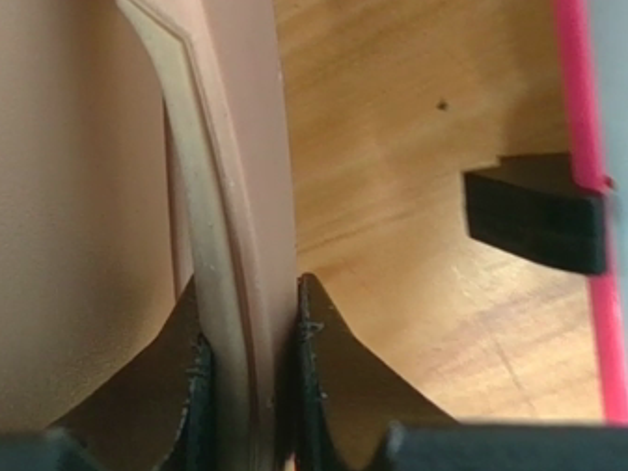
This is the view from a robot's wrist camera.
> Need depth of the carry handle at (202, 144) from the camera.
97 millimeters
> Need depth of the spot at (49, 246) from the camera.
119 millimeters
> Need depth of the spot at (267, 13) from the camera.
106 millimeters
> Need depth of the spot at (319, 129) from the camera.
179 millimeters
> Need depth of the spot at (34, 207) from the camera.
115 millimeters
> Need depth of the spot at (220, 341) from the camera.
108 millimeters
